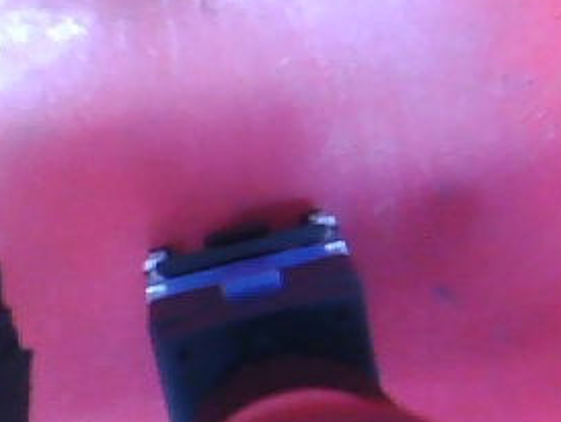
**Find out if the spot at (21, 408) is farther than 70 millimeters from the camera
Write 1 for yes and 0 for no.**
1

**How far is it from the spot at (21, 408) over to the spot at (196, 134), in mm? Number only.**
58

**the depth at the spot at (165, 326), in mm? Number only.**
133

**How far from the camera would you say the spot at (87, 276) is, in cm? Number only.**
16.3

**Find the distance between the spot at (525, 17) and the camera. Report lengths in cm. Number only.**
16.1

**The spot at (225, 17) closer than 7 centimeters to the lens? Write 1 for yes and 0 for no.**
0

